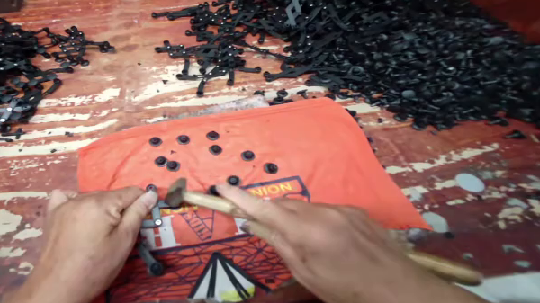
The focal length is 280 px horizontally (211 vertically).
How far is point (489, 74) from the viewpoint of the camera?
1.569 ft

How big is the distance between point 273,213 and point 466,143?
31.9 centimetres

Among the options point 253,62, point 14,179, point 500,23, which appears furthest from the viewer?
point 500,23

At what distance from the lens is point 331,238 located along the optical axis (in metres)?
0.250

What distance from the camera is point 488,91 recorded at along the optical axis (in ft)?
1.577

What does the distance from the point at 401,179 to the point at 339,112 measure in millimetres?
120

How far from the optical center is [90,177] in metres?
0.314

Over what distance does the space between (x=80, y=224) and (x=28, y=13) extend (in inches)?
23.31

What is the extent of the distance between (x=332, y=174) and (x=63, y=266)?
0.283 m

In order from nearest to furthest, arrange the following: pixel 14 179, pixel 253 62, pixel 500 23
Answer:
pixel 14 179
pixel 253 62
pixel 500 23

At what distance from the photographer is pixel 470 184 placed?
42.9 cm

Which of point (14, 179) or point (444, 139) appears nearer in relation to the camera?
point (14, 179)

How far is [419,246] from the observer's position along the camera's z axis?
15.35 inches

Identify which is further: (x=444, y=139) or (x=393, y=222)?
(x=444, y=139)

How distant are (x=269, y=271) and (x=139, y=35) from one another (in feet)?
1.588

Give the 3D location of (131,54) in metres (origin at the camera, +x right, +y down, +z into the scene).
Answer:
(-0.232, -0.214, 0.409)

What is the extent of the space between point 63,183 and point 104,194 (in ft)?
0.419

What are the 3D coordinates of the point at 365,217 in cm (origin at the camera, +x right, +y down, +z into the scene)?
(6.9, 6.5, 28.4)

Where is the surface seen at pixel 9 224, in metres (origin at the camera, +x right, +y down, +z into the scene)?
(-0.297, 0.119, 0.293)

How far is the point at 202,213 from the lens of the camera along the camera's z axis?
0.325 meters

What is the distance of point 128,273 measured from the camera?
29.3cm

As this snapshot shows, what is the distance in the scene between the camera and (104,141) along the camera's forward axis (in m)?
0.329

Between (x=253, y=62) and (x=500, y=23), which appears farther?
(x=500, y=23)
